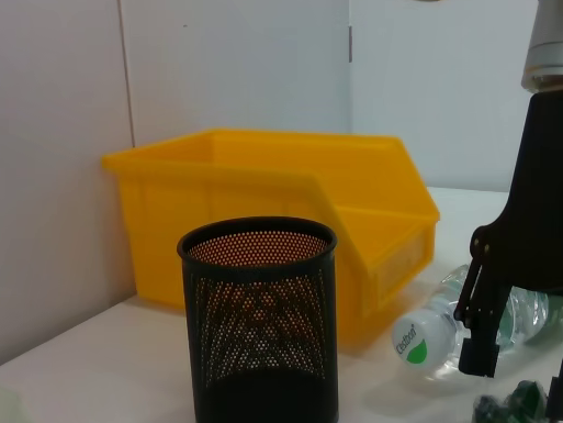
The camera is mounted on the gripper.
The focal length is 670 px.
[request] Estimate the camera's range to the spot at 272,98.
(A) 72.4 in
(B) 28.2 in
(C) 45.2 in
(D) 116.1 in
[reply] B
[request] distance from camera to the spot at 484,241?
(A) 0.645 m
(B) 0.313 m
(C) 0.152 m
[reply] B
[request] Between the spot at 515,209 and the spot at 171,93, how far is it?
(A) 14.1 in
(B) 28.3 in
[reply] A
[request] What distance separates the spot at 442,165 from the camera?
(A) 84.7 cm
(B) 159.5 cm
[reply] A
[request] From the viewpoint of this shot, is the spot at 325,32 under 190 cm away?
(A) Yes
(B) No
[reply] A
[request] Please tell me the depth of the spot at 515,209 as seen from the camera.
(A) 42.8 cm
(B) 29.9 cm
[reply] B
